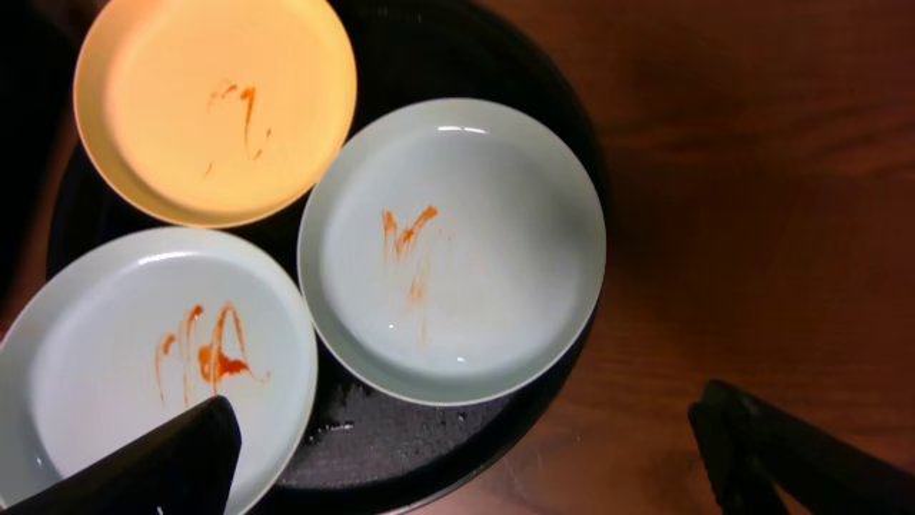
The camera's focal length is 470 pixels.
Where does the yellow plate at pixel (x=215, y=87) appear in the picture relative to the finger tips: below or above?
The yellow plate at pixel (x=215, y=87) appears above the finger tips in the picture.

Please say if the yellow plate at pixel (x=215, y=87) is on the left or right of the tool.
Left, judging by the image.

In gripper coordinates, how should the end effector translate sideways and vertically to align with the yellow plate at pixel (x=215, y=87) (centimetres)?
It's 16.5 cm to the left and 4.5 cm up in the gripper's frame.

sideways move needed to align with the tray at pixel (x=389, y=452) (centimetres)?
Should be 3.9 cm to the left.

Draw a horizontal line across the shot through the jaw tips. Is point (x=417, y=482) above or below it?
In the shot, point (x=417, y=482) is below the jaw tips.

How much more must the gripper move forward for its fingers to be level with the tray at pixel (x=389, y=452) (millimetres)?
132 mm in the pointing direction.

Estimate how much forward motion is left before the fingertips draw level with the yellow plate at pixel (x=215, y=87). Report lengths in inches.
10.3 in.

